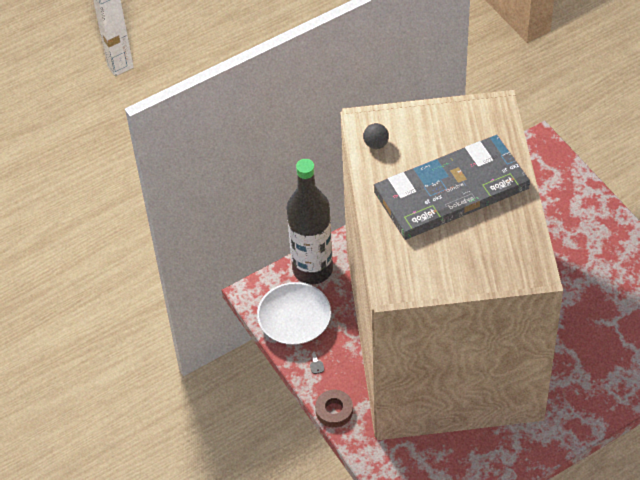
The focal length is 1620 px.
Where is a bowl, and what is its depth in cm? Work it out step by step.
Pixel: (294, 313)
Opposite edges: (270, 336), (318, 289)
Apparent span = √((318 − 270)² + (336 − 289)²) = 67 px
True span ≈ 12.3 cm
Distance from the camera = focal length × true span / apparent span = 1620 × 12.3 / 67 = 297.4 cm
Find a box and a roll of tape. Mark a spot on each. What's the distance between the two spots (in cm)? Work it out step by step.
Box: at (451, 186), depth ≈ 256.4 cm
Roll of tape: at (337, 417), depth ≈ 278.2 cm
Gap across the image ≈ 42.9 cm
Depth gap = 278.2 − 256.4 = 21.8 cm
Distance = √(gap across the image² + depth gap²) = √(42.9² + 21.8²) = 48.1 cm
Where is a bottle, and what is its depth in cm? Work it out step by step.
Pixel: (309, 228)
Opposite edges: (288, 223), (330, 220)
Apparent span = √((330 − 288)² + (223 − 220)²) = 42 px
True span ≈ 7.4 cm
Distance from the camera = focal length × true span / apparent span = 1620 × 7.4 / 42 = 285.4 cm
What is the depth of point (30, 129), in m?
4.111
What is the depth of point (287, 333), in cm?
290.6
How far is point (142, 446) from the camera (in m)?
3.556
